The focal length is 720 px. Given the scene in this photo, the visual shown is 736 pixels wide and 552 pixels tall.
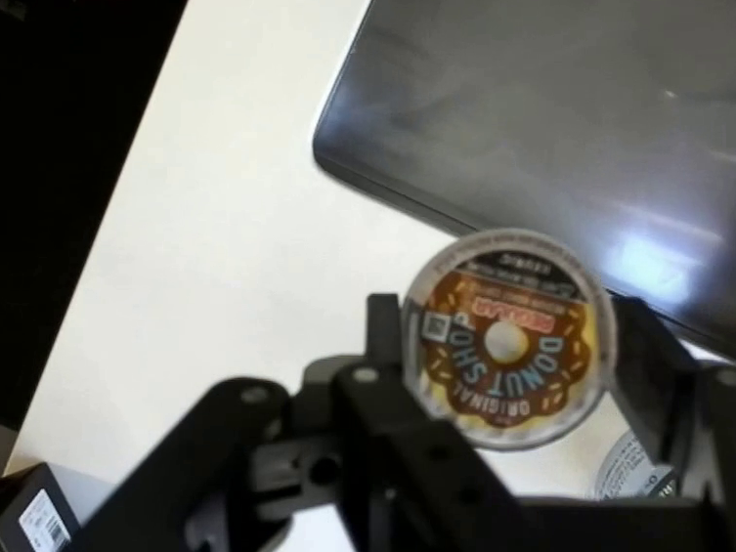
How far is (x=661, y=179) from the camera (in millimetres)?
555

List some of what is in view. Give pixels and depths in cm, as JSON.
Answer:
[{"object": "sink", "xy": [523, 128], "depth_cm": 54.1}, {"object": "desk", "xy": [220, 235], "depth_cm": 37.7}, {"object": "coffee pod", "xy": [507, 347], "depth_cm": 15.8}]

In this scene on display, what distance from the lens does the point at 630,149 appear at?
0.549 meters

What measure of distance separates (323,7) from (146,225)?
143mm

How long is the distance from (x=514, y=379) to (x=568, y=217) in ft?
1.393

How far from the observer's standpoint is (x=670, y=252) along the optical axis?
56.8 centimetres

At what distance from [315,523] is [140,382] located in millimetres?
128

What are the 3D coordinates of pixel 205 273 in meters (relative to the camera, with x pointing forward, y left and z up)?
(0.381, 0.086, 0.002)

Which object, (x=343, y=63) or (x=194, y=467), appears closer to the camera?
(x=194, y=467)

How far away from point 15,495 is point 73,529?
0.047 meters

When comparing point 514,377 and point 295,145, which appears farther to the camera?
point 295,145

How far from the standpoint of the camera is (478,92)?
1.751ft

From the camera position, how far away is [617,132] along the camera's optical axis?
546 millimetres

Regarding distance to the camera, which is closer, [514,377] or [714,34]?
[514,377]

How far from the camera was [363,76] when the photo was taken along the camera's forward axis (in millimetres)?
528

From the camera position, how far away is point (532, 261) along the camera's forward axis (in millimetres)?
158

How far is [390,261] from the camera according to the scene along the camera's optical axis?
382 millimetres

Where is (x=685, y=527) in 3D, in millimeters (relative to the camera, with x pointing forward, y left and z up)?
(93, -41, -32)
